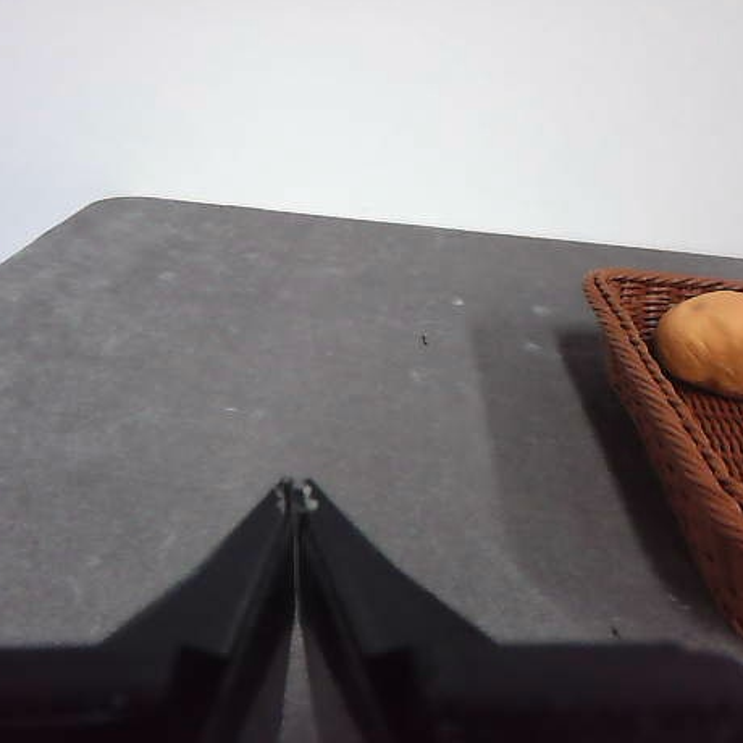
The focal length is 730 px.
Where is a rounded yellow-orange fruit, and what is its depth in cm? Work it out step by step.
Pixel: (730, 343)
Edges: (728, 291), (728, 394)
Size in pixels = 394 − 291 = 103 px
Real size ≈ 6.1 cm
Depth = focal length × real size / size in pixels = 730 × 6.1 / 103 = 43.2 cm
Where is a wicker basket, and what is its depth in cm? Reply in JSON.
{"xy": [724, 493], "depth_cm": 27.6}
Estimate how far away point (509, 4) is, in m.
0.663
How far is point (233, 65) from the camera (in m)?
0.716
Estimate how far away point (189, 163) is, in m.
0.760
